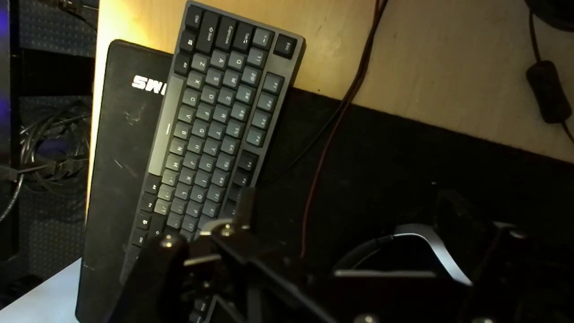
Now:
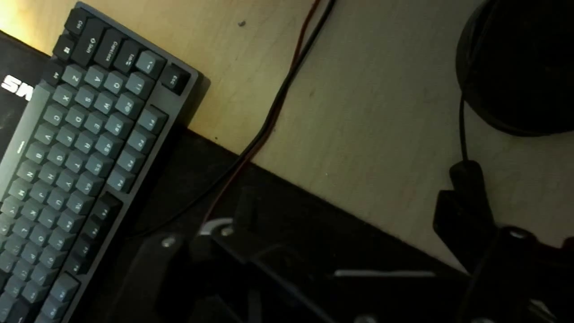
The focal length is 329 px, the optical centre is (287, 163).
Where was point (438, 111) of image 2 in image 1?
[508, 26]
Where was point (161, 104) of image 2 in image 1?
[275, 70]
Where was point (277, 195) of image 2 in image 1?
[378, 126]
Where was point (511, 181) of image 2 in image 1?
out of view
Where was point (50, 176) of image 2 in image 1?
[197, 146]
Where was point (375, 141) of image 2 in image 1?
[456, 64]
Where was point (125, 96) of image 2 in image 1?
[248, 69]
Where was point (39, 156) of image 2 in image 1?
[184, 133]
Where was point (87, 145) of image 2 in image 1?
[223, 115]
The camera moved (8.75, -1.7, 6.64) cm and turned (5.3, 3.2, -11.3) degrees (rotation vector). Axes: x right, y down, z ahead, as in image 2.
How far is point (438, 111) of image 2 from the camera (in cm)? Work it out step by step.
Same point in image 1: (508, 26)
Lens distortion: small
Corrected for the turn = (508, 26) rotated by (-5.3, -3.2, 11.3) degrees = (495, 105)
Parallax in x = 495 − 438 = 57 px
Pixels from centre = 495 − 287 = 208 px
Depth = (focal length × move right − pixels from centre × move ahead) ÷ parallax = (329 × 8.75 − 208 × 6.64) ÷ 57 = (2878.75 − 1381.12) ÷ 57 = 1497.63 ÷ 57 = 26.3 cm
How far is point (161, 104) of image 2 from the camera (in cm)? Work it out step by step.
Same point in image 1: (275, 70)
Lens distortion: small
Corrected for the turn = (275, 70) rotated by (-5.3, -3.2, 11.3) degrees = (272, 99)
Parallax in x = 272 − 161 = 111 px
Pixels from centre = 272 − 287 = -15 px
Depth = (focal length × move right − pixels from centre × move ahead) ÷ parallax = (329 × 8.75 − (-15) × 6.64) ÷ 111 = (2878.75 − (-99.6)) ÷ 111 = 2978.35 ÷ 111 = 26.8 cm
